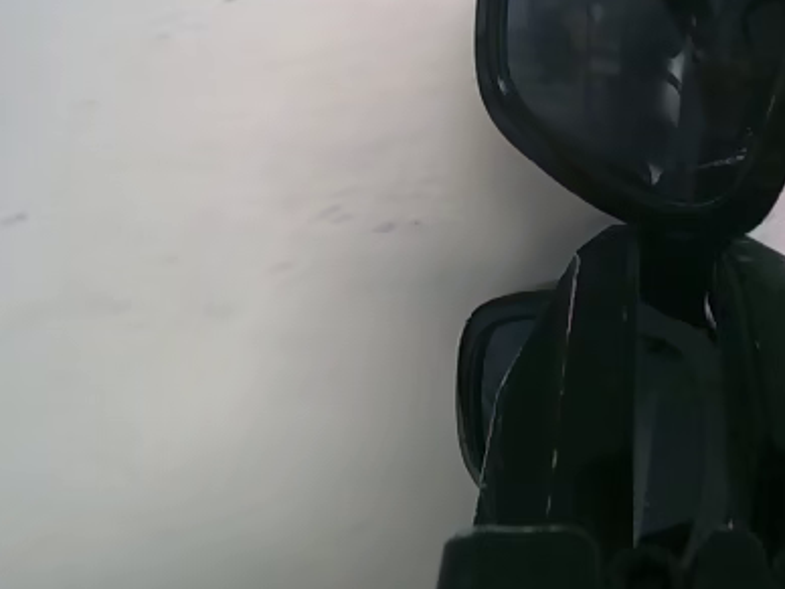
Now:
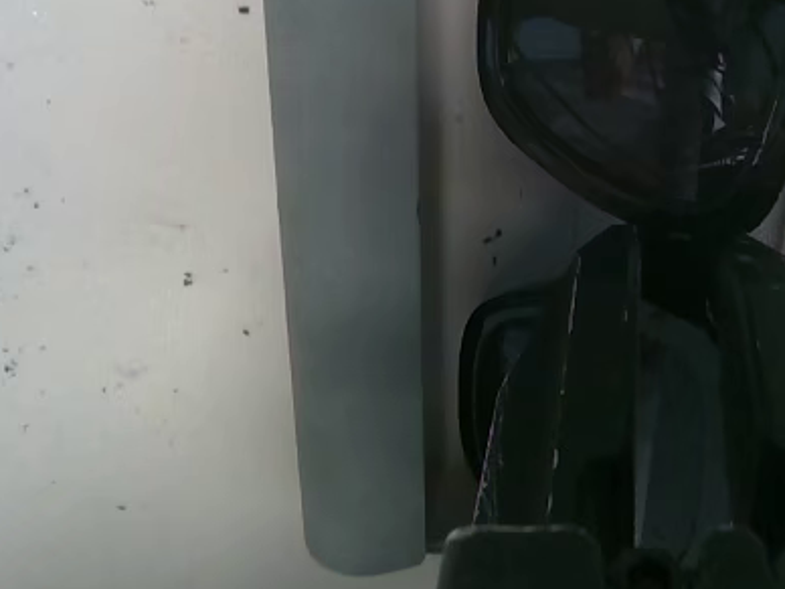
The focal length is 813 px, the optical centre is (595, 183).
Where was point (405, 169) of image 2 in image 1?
hidden
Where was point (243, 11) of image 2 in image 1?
hidden
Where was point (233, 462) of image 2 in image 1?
hidden
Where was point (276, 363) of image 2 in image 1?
hidden
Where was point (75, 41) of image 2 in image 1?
hidden
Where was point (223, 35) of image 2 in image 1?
hidden
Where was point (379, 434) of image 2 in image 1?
hidden
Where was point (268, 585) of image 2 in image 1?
hidden
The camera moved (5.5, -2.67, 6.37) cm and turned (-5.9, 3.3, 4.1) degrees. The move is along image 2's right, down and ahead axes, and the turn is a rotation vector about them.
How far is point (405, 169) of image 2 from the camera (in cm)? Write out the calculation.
In image 1: hidden, so can't triangulate
Depth ≈ 13.0 cm
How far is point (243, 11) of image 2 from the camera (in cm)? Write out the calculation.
In image 1: hidden, so can't triangulate
Depth ≈ 13.8 cm
